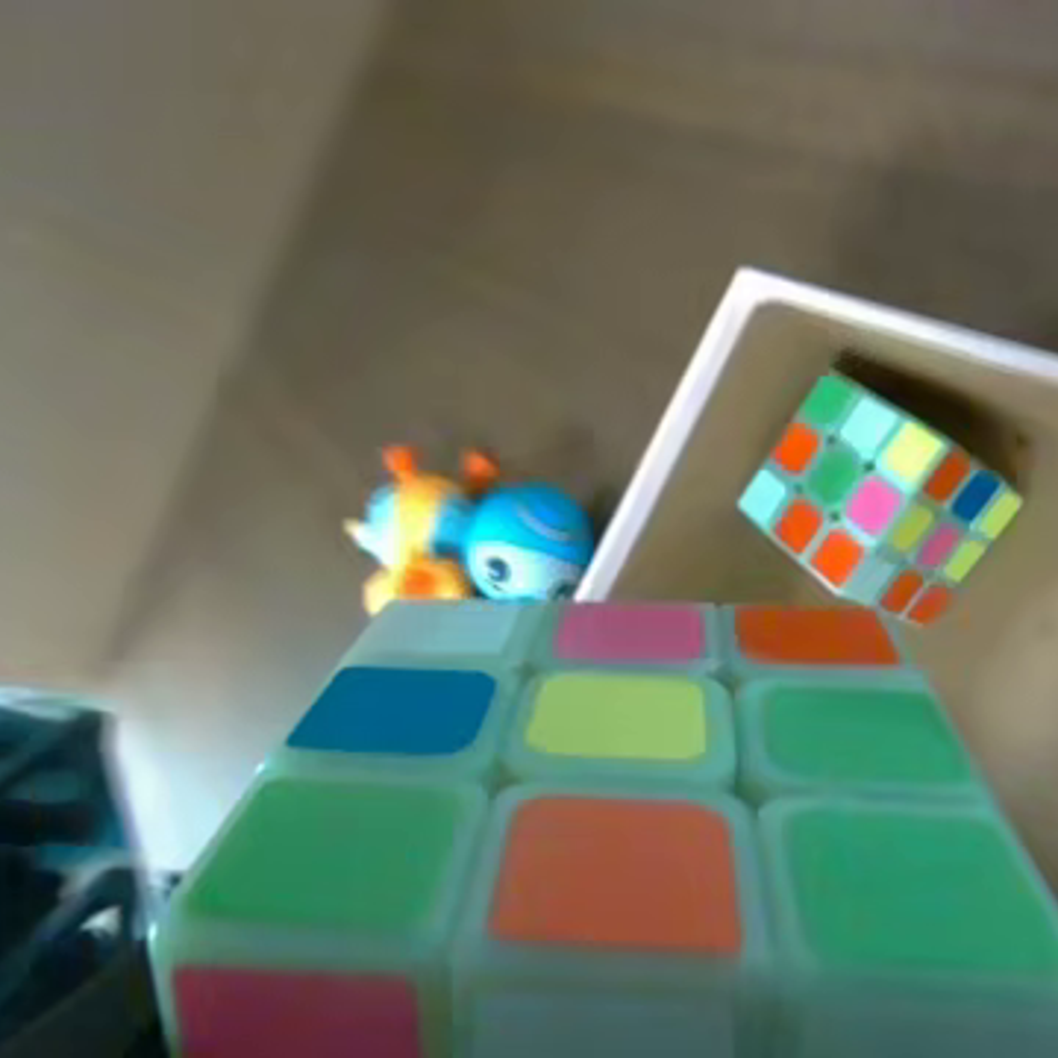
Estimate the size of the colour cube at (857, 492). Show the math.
Physical size: about 7.5 cm
Edges: (780, 441), (970, 568)
Apparent size = sqrt((970 - 780)^2 + (568 - 441)^2) = 229 px
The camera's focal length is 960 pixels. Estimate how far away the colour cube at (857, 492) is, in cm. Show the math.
Depth = focal length * physical size / apparent size = 960 * 7.5 / 229 = 31.4 cm
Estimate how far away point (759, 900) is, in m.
0.061
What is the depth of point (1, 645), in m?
0.913
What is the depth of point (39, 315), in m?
0.802
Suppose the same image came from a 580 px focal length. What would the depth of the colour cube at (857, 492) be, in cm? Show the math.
Depth = focal length * physical size / apparent size = 580 * 7.5 / 229 = 19.0 cm
